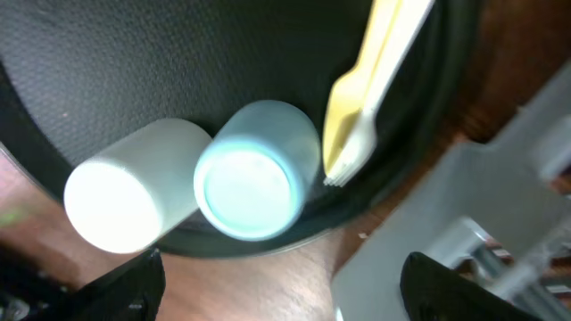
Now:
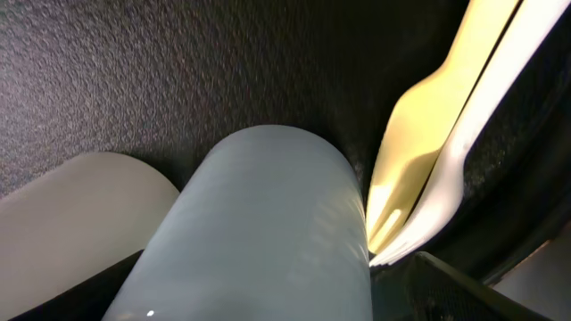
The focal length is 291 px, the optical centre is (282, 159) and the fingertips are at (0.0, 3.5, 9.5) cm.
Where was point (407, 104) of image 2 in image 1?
[337, 87]
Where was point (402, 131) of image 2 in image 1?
[337, 101]
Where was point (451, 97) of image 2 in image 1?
[361, 83]
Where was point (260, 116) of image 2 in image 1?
[261, 95]
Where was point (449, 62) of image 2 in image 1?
[357, 63]
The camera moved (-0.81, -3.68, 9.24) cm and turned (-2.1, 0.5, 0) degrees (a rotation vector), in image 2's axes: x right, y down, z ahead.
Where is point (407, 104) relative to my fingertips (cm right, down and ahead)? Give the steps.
Same point in image 1: (337, 87)
Lens distortion: small
Without the rotation = (337, 87) rotated by (2.1, -0.5, 0) degrees = (335, 76)
Parallax in x = 335 − 407 = -72 px
Pixels from centre = 335 − 282 = 53 px
Depth = (focal length × move right − pixels from centre × move ahead) / parallax = (291 × (-0.81) − 53 × 9.24) / (-72) = (-235.71 − 489.72) / (-72) = -725.43 / (-72) = 10.1 cm
Right of the camera = (x − centre x) × depth / focal length = (407 − 282) × 10.1 / 291 = 4.3 cm
Down from the camera = (y − centre y) × depth / focal length = (104 − 159) × 10.1 / 291 = -1.9 cm
Offset = (right, down, depth) − fingertips = (4.3, -1.9, 10.1) − (0.0, 3.5, 9.5) = (4.3, -5.4, 0.6) cm
Between the fingers? no
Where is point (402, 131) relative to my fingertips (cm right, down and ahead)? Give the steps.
Same point in image 1: (337, 101)
Lens distortion: small
Without the rotation = (337, 101) rotated by (2.1, -0.5, 0) degrees = (335, 90)
Parallax in x = 335 − 402 = -67 px
Pixels from centre = 335 − 282 = 53 px
Depth = (focal length × move right − pixels from centre × move ahead) / parallax = (291 × (-0.81) − 53 × 9.24) / (-67) = (-235.71 − 489.72) / (-67) = -725.43 / (-67) = 10.8 cm
Right of the camera = (x − centre x) × depth / focal length = (402 − 282) × 10.8 / 291 = 4.5 cm
Down from the camera = (y − centre y) × depth / focal length = (131 − 159) × 10.8 / 291 = -1.0 cm
Offset = (right, down, depth) − fingertips = (4.5, -1.0, 10.8) − (0.0, 3.5, 9.5) = (4.5, -4.5, 1.3) cm
Between the fingers? no
